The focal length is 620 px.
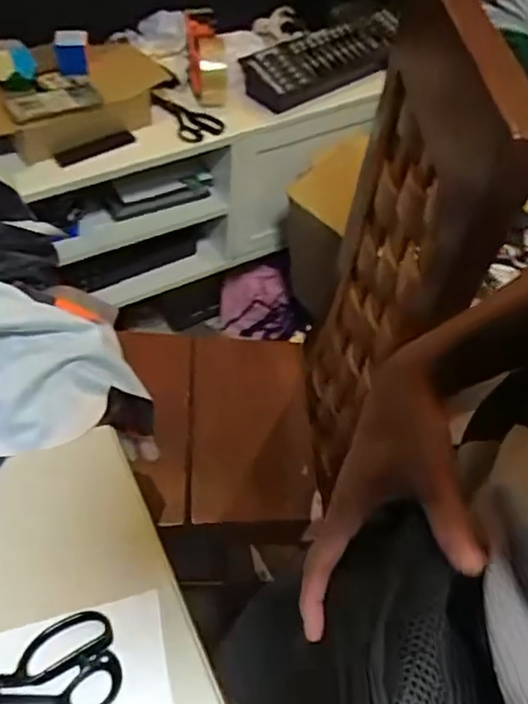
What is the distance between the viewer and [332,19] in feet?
4.608

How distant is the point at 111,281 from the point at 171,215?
22.2cm

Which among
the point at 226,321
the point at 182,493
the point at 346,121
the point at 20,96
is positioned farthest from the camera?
the point at 226,321

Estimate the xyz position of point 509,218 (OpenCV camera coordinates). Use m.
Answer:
(0.197, -0.106, 0.531)

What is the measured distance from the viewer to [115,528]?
2.167 feet

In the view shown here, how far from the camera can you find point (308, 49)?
1339 millimetres

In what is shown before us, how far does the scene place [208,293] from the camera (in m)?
1.742

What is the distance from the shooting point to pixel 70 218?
48.45 inches

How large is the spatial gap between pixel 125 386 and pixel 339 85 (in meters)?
0.946

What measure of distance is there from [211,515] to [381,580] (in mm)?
593

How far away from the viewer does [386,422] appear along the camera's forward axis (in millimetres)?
362

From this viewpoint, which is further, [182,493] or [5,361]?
[182,493]

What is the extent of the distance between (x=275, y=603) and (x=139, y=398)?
29.9 cm

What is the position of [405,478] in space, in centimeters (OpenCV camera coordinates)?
(7.9, 7.2, 34.9)

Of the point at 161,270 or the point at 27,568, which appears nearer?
the point at 27,568

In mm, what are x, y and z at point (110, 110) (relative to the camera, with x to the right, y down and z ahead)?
(-280, -433, 1158)

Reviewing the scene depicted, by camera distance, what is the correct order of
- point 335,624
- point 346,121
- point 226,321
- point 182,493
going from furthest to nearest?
point 226,321, point 346,121, point 182,493, point 335,624

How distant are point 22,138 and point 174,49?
14.97 inches

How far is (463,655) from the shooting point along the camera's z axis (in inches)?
12.06

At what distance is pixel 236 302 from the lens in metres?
1.705

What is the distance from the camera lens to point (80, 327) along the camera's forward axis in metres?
0.691

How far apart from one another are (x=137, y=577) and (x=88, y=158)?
0.792 meters

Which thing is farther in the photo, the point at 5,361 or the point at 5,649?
the point at 5,361
